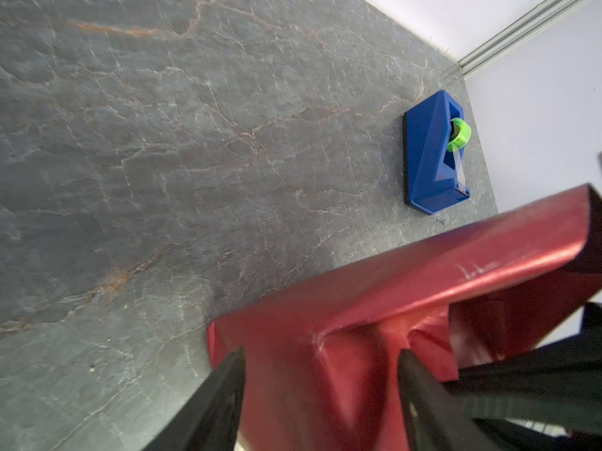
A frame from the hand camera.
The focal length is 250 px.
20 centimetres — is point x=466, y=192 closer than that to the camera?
No
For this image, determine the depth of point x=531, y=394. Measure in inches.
About 3 inches
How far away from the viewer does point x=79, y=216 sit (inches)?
About 7 inches
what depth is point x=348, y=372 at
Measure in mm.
About 84 millimetres
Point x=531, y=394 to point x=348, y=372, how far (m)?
About 0.07 metres
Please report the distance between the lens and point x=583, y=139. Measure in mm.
About 469 millimetres
